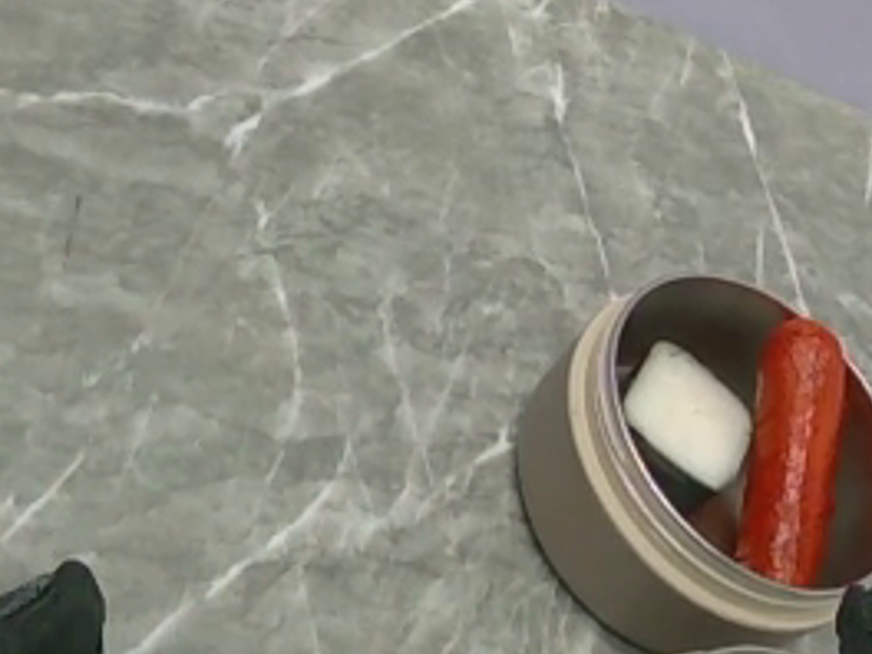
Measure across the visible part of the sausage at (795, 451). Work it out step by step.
Actual size ≈ 2.7 cm
Opposite edges: (752, 446), (837, 456)
Apparent size = √((837 − 752)² + (456 − 446)²) = 86 px
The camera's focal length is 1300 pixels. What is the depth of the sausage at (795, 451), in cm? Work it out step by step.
Depth = focal length × actual size ÷ apparent size = 1300 × 2.7 ÷ 86 = 40.8 cm
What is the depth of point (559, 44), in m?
0.522
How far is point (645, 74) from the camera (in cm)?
54.2
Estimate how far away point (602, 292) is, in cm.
46.2
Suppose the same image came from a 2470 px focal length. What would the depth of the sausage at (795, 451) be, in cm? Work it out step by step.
Depth = focal length × actual size ÷ apparent size = 2470 × 2.7 ÷ 86 = 77.5 cm
